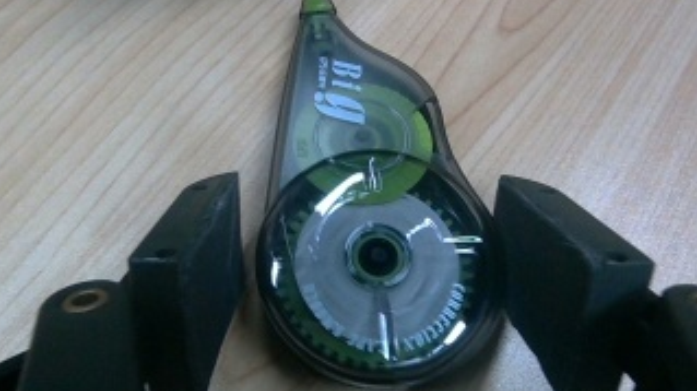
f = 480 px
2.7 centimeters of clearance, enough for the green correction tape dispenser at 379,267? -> nope
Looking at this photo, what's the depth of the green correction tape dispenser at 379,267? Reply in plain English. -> About 8.1 centimeters.
